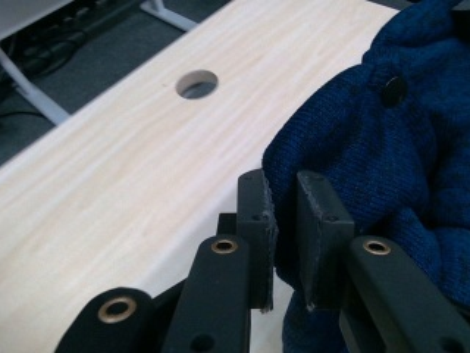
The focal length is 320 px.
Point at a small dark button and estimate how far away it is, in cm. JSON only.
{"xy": [394, 91], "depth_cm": 11.1}
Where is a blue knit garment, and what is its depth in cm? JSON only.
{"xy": [398, 153], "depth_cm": 10.5}
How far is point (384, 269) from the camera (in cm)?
6.2
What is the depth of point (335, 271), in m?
0.075
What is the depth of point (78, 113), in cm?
36.6
